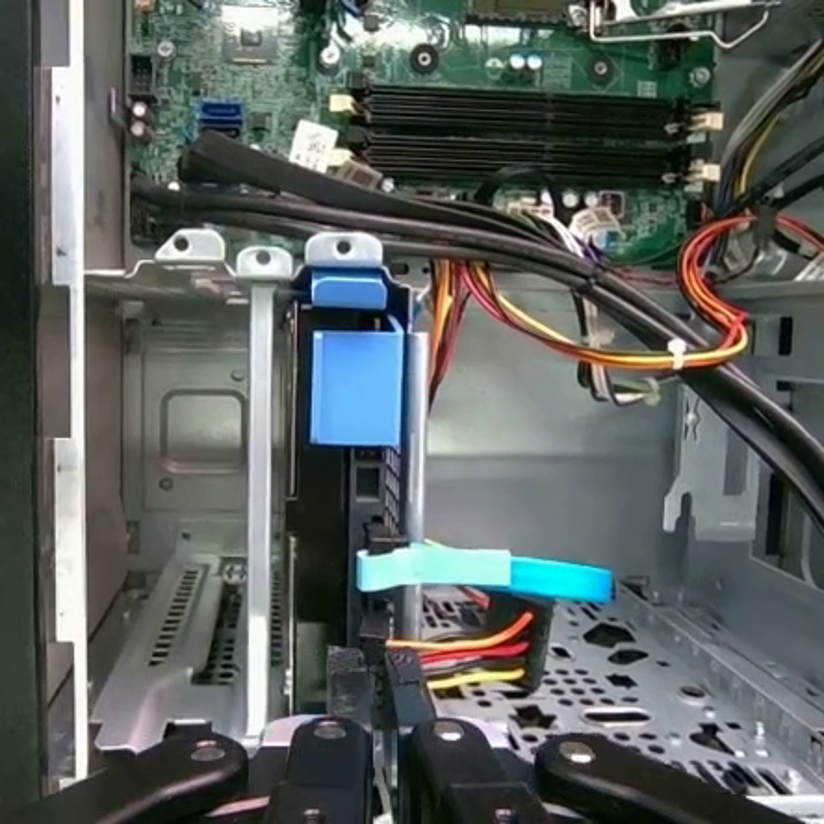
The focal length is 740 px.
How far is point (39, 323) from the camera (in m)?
0.149
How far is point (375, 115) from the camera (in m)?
0.293
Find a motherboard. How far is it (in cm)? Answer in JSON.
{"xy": [435, 52], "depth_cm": 29.9}
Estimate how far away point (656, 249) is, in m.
0.312
